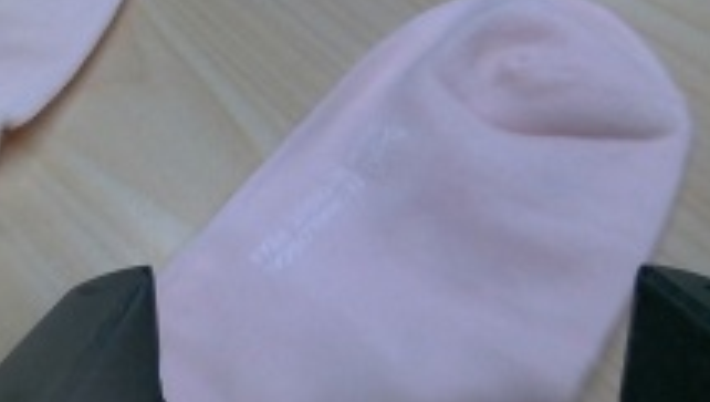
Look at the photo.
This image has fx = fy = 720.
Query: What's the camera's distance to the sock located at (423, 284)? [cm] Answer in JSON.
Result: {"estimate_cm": 14.8}
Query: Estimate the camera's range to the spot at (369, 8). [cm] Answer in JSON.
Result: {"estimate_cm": 19.6}
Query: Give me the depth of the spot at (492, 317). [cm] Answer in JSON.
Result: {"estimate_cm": 14.3}
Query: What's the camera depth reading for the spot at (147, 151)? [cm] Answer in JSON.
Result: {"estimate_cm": 16.9}
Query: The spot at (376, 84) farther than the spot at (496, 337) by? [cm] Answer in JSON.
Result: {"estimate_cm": 3.9}
